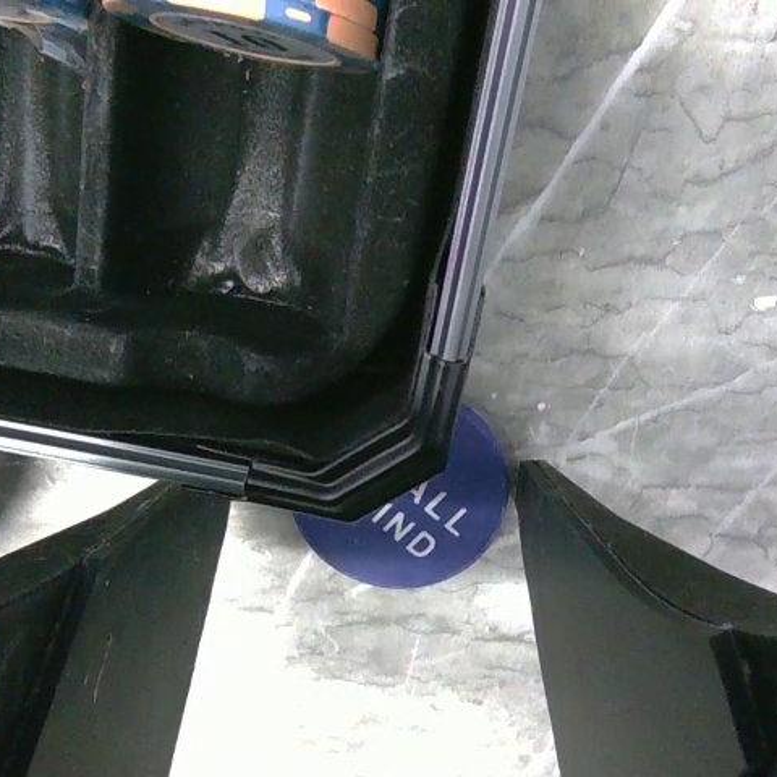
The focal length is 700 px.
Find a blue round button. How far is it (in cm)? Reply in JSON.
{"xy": [415, 543], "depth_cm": 15.5}
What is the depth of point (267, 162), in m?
0.127
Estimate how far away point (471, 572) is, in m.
0.161
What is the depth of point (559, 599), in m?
0.110
